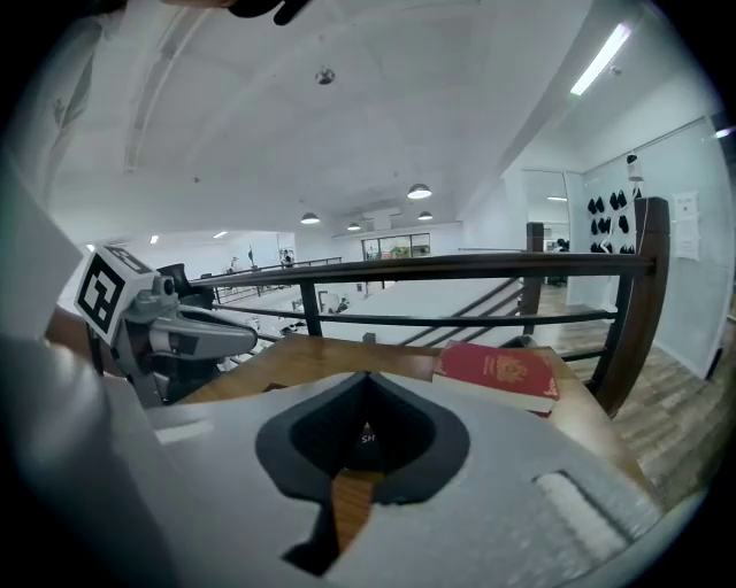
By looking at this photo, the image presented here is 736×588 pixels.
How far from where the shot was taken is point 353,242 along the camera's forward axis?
643.9 centimetres

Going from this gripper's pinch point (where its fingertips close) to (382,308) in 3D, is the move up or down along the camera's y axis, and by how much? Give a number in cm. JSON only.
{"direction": "down", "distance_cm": 18.6}

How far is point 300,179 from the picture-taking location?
3.631 metres

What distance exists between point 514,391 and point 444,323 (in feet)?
1.145

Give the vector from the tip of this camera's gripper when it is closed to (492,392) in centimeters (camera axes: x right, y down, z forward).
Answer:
(25.1, 14.8, 16.0)

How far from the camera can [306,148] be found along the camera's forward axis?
2.727m

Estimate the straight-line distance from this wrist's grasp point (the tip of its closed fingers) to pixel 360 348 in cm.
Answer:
49.2

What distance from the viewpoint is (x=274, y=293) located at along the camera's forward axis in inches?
191.02

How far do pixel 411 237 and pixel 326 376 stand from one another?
602.1 centimetres

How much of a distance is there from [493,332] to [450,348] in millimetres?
1840

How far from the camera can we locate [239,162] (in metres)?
2.524

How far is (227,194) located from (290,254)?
8.832 ft

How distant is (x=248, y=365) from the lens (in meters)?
0.495

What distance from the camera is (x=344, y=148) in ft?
9.554

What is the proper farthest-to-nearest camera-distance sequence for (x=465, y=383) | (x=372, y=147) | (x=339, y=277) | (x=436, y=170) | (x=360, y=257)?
(x=360, y=257)
(x=436, y=170)
(x=372, y=147)
(x=339, y=277)
(x=465, y=383)

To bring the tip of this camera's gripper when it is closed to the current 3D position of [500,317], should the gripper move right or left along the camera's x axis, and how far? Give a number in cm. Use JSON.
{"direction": "right", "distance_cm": 47.6}

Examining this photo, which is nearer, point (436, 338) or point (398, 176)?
point (436, 338)

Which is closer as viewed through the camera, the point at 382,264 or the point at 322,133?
the point at 382,264

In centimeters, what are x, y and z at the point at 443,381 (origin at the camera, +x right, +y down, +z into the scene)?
(16.5, 20.2, 33.4)

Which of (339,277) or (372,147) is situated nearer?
(339,277)

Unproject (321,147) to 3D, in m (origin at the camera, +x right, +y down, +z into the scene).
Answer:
(-0.887, -2.740, 2.777)

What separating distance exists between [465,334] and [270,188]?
4.877 meters

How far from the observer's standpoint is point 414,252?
582.2 centimetres

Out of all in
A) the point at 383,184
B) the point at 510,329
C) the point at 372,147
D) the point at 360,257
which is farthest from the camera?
the point at 360,257

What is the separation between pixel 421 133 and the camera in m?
2.589

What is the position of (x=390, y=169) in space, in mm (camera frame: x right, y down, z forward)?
(557, -2876, 3698)

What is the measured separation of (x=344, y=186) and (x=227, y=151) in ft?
9.402
